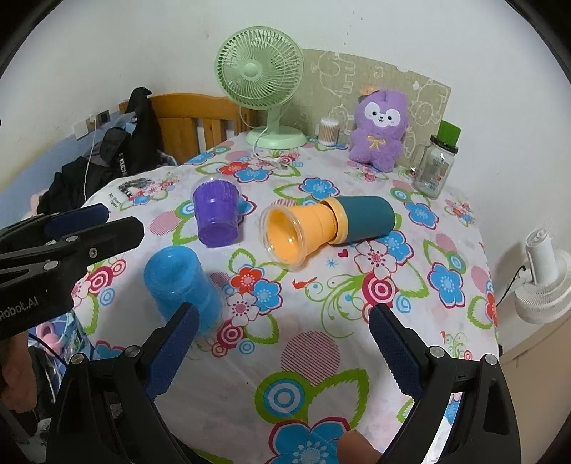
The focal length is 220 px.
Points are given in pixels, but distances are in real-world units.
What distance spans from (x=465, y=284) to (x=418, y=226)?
141 millimetres

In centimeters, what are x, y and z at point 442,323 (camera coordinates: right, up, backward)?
(20.7, -10.4, -21.8)

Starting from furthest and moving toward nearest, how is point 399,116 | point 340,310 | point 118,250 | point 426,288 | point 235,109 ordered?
point 235,109
point 399,116
point 426,288
point 340,310
point 118,250

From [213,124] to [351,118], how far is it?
495 mm

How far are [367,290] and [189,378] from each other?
0.737 ft

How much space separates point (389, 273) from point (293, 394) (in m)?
0.196

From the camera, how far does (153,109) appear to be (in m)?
0.754

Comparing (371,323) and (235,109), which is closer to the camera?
(371,323)

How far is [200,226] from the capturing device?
0.258 metres

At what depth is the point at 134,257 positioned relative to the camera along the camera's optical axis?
26.5 centimetres

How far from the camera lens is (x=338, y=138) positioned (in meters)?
0.587

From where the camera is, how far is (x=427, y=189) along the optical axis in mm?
419

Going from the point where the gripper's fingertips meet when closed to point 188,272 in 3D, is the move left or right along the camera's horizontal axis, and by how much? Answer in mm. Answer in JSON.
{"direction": "left", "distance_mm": 78}

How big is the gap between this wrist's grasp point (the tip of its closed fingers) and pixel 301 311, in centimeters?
11.1

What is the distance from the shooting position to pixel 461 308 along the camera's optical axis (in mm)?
232

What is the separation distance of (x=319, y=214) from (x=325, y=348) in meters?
0.155

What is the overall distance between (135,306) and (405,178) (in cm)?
61.2

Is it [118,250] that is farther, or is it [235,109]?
[235,109]

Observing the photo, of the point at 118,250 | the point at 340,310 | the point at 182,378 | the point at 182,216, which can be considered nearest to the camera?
the point at 118,250

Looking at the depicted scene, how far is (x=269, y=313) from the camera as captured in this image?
0.229 metres

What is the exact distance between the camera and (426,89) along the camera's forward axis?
36.9 centimetres

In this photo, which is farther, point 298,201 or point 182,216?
point 298,201

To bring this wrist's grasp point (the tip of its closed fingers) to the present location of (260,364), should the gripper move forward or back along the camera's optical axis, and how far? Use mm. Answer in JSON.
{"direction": "forward", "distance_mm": 60}

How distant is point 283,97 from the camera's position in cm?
42.0

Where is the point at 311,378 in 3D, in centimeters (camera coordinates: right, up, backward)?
(2.6, -12.8, -18.1)

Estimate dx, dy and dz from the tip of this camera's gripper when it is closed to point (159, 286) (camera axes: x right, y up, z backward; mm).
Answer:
(-100, 3, -24)

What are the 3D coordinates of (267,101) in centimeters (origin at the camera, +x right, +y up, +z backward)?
(-3.8, 32.9, -42.9)
